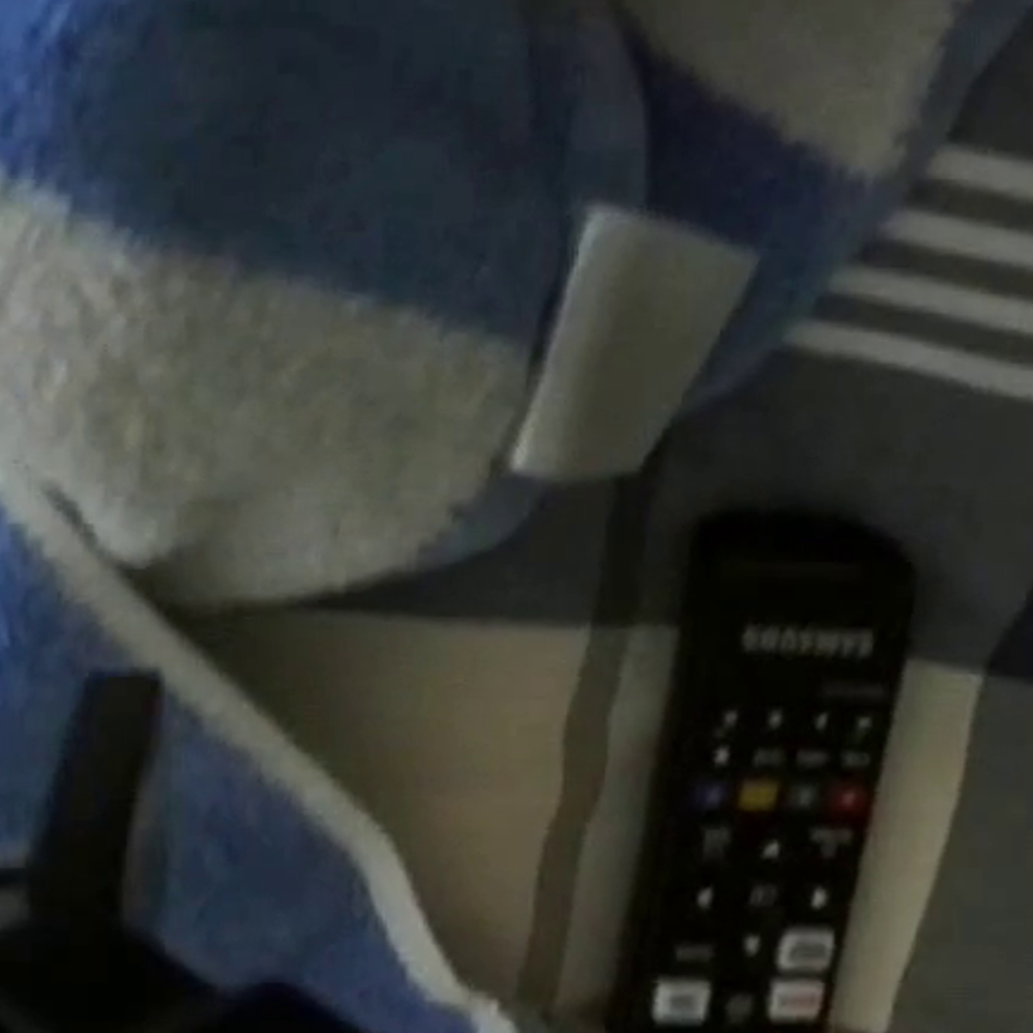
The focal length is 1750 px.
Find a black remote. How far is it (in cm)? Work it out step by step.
Location: (778, 818)
Endpoints: (650, 801), (867, 839)
Span in pixels = √((867 − 650)² + (839 − 801)²) = 220 px
True span ≈ 4.1 cm
Distance from the camera = focal length × true span ÷ span in pixels = 1750 × 4.1 ÷ 220 = 32.6 cm
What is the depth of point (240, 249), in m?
0.193
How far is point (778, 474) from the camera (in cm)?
30.1
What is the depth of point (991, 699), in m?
0.320
